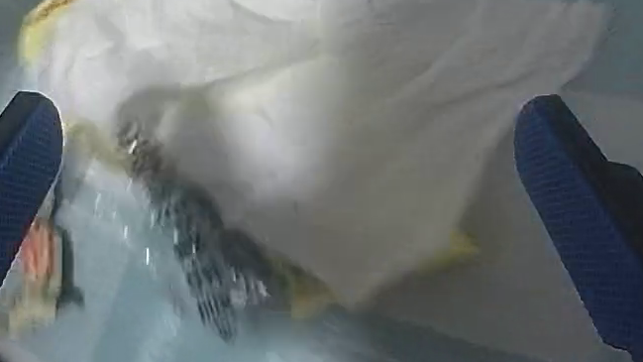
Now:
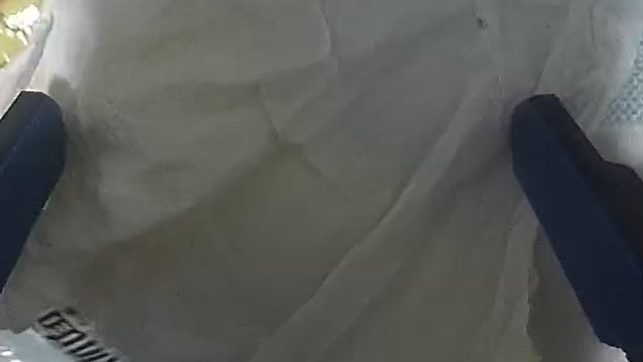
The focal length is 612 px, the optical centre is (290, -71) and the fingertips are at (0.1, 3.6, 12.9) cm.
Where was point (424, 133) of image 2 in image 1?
[415, 65]
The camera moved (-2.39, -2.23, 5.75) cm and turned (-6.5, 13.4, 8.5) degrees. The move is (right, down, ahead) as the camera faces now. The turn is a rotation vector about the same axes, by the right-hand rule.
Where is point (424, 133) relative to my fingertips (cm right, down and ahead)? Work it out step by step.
Same point in image 1: (415, 65)
Lens distortion: significant, but it mostly cancels in the depth
With the camera's turn undone = (415, 65) rotated by (6.5, -13.4, -8.5) degrees = (283, -17)
Disparity in y = -17 - 133 = -150 px
Pixels from centre = -17 - (-71) = 54 px
Depth = (focal length × move down - pixels from centre × move ahead) / disparity = (612 × (-2.23) - 54 × 5.75) / (-150) = (-1364.76 - 310.5) / (-150) = -1675.26 / (-150) = 11.2 cm
Right of the camera ≈ 2.6 cm
Down from the camera ≈ 3.9 cm
Offset = (right, down, depth) - fingertips = (2.6, 3.9, 11.2) - (0.1, 3.6, 12.9) = (2.5, 0.3, -1.7) cm
Between the fingers? maybe
